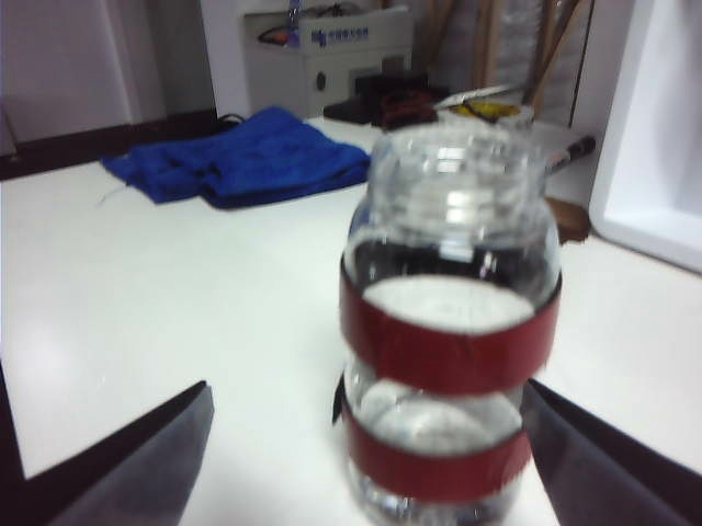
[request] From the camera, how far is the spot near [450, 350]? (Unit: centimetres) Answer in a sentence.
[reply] The spot near [450, 350] sits about 12.7 centimetres away.
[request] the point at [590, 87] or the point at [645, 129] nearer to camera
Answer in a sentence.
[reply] The point at [645, 129] is closest.
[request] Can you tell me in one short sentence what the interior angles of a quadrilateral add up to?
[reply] The interior angles of a quadrilateral add up to 360 degrees.
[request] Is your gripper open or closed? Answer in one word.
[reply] Open
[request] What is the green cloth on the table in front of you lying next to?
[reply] The cloth is blue, not green.
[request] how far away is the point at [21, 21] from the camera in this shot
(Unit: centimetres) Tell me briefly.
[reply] Approximately 324.6 centimetres.
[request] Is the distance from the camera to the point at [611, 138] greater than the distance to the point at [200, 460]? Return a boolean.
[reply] True
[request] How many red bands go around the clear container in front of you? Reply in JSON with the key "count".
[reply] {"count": 2}
